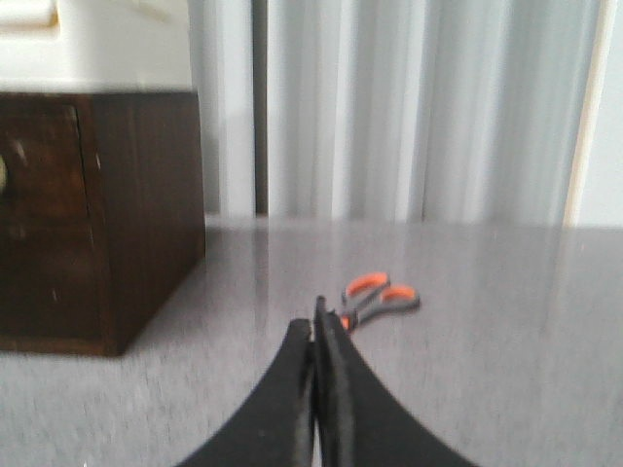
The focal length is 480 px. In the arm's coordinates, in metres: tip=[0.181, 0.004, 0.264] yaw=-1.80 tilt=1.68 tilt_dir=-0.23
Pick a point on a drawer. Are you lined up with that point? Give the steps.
Drawer: at (40, 140)
Spot straight below the gripper: below the picture
Offset right in the picture ≈ -0.199 m
Offset up in the picture ≈ 0.248 m
Picture right, in the arm's axes = (cos(yaw), sin(yaw)) = (cos(-1.80), sin(-1.80)) = (-0.227, -0.974)
Picture up, in the arm's axes = (-sin(yaw), cos(yaw)) = (0.974, -0.227)
Move = offset right · picture right + offset up · picture up = -0.199 · (-0.227, -0.974) + 0.248 · (0.974, -0.227) = (0.287, 0.138) m
Target = tip + move = (0.181, 0.004) + (0.287, 0.138) = (0.468, 0.142) m
Distance to move = √(0.287² + 0.138²) = 0.318 m
Lined up (within 0.02 m)? 0.318 ≥ 0.02, so no
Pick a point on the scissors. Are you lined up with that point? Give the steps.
Scissors: at (371, 296)
Spot straight below the gripper: below the picture
Offset right in the picture ≈ 0.060 m
Offset up in the picture ≈ 0.374 m
Picture right, in the arm's axes = (cos(yaw), sin(yaw)) = (cos(-1.80), sin(-1.80)) = (-0.227, -0.974)
Picture up, in the arm's axes = (-sin(yaw), cos(yaw)) = (0.974, -0.227)
Move = offset right · picture right + offset up · picture up = 0.060 · (-0.227, -0.974) + 0.374 · (0.974, -0.227) = (0.351, -0.143) m
Target = tip + move = (0.181, 0.004) + (0.351, -0.143) = (0.532, -0.139) m
Distance to move = √(0.351² + (-0.143)²) = 0.379 m
Lined up (within 0.02 m)? 0.379 ≥ 0.02, so no
